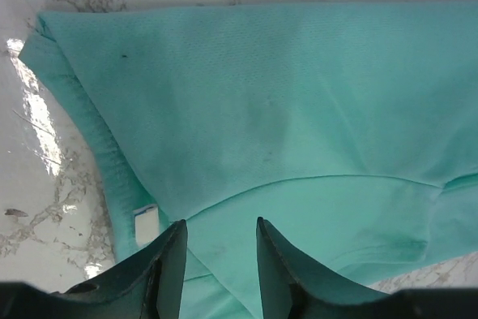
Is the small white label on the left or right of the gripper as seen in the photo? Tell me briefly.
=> From what I can see, left.
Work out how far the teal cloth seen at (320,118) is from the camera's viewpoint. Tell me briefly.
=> Somewhere near 17.3 cm.
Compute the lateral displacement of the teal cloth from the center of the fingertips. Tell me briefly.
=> For the teal cloth: 5.5 cm right.
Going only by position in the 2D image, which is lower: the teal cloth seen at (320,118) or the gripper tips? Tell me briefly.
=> The gripper tips are lower in the 2D image.
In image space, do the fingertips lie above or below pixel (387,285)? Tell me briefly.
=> The fingertips appear above pixel (387,285) in the camera image.
